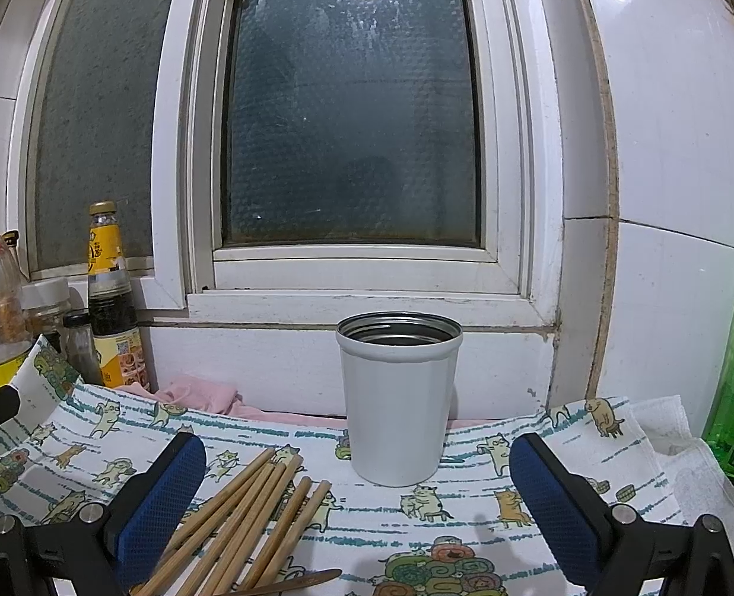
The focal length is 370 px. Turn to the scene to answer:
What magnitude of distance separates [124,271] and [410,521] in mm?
372

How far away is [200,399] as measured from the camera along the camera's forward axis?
345mm

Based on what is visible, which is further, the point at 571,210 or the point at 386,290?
the point at 386,290

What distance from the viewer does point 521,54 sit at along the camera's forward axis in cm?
30.7

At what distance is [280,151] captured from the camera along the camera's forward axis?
16.78 inches

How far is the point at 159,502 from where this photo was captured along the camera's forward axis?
0.07 metres

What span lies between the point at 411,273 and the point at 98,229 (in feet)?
1.17

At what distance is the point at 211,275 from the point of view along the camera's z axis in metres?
0.43

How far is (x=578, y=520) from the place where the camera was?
60mm

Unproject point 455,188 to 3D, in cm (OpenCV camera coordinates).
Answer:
(10.5, -13.1, 41.4)

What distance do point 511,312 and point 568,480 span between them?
0.963 feet

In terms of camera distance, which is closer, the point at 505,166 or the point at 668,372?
the point at 668,372

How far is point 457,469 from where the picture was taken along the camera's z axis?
10.55 inches

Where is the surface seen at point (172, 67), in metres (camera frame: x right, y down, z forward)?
(-0.224, -0.279, 0.321)

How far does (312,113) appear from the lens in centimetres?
41.3

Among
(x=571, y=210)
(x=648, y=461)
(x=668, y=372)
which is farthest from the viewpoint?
(x=571, y=210)

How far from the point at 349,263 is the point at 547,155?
24.8 centimetres

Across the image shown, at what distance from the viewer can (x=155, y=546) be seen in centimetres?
6.0

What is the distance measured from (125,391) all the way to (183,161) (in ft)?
0.87

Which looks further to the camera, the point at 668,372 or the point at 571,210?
the point at 571,210

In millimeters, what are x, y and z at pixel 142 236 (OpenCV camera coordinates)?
(-284, -84, 396)

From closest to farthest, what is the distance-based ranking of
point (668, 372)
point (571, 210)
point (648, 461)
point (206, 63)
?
point (648, 461) < point (668, 372) < point (571, 210) < point (206, 63)

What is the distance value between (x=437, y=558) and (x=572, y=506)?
156 mm
